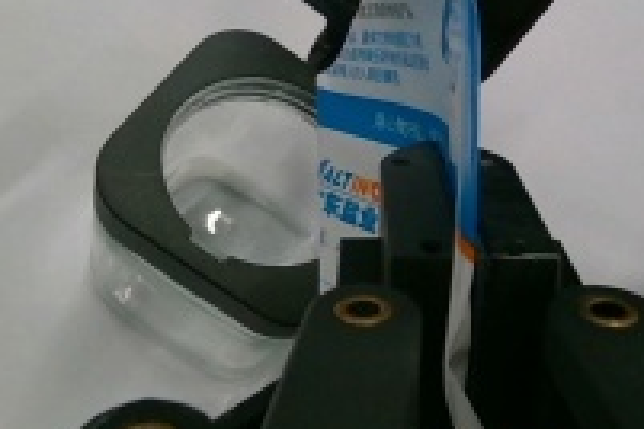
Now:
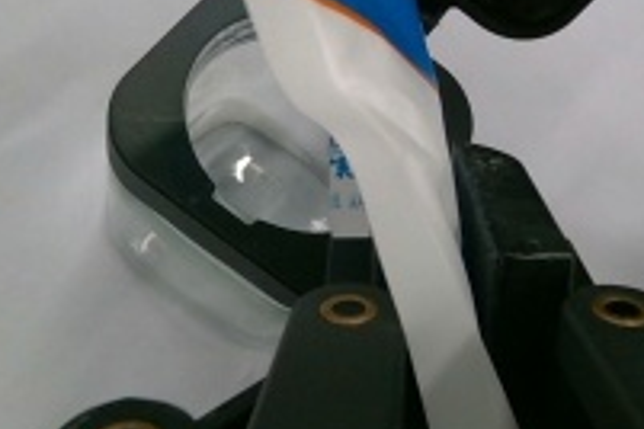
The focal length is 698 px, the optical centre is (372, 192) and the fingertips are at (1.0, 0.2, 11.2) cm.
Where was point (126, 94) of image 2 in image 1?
[111, 153]
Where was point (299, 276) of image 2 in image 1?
[277, 307]
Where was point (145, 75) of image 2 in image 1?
[127, 136]
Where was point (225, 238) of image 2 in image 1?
[206, 276]
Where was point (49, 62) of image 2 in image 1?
[32, 131]
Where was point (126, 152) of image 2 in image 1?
[113, 203]
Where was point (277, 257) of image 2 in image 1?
[255, 291]
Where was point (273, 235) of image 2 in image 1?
[251, 271]
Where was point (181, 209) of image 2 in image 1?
[163, 252]
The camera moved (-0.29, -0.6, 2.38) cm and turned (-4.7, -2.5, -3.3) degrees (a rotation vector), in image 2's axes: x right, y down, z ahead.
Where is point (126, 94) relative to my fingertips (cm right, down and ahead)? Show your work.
In image 1: (111, 153)
Lens distortion: small
Without the rotation = (111, 153) rotated by (4.7, 2.5, 3.3) degrees = (147, 82)
Shift in x = 147 - 126 = 21 px
Pixels from centre = 147 - 372 = -225 px
Depth = (focal length * move right - pixels from centre * move ahead) / shift = (698 * (-0.29) - (-225) * 2.38) / 21 = (-202.42 - (-535.5)) / 21 = 333.08 / 21 = 15.9 cm
Right of the camera = (x - centre x) * depth / focal length = (126 - 372) * 15.9 / 698 = -5.6 cm
Down from the camera = (y - centre y) * depth / focal length = (94 - 192) * 15.9 / 698 = -2.2 cm
From the fingertips = (right, down, depth) - fingertips = (-5.6, -2.2, 15.9) - (1.0, 0.2, 11.2) = (-6.6, -2.4, 4.7) cm
Is that point where the fingertips would close? no
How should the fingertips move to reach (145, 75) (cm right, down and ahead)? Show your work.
In image 1: (127, 136)
Lens distortion: small
Without the rotation = (127, 136) rotated by (4.7, 2.5, 3.3) degrees = (164, 66)
Shift in x = 164 - 145 = 19 px
Pixels from centre = 164 - 372 = -208 px
Depth = (focal length * move right - pixels from centre * move ahead) / shift = (698 * (-0.29) - (-208) * 2.38) / 19 = (-202.42 - (-495.04)) / 19 = 292.62 / 19 = 15.4 cm
Right of the camera = (x - centre x) * depth / focal length = (145 - 372) * 15.4 / 698 = -5.0 cm
Down from the camera = (y - centre y) * depth / focal length = (75 - 192) * 15.4 / 698 = -2.6 cm
From the fingertips = (right, down, depth) - fingertips = (-5.0, -2.6, 15.4) - (1.0, 0.2, 11.2) = (-6.0, -2.8, 4.2) cm
Is that point where the fingertips would close? no
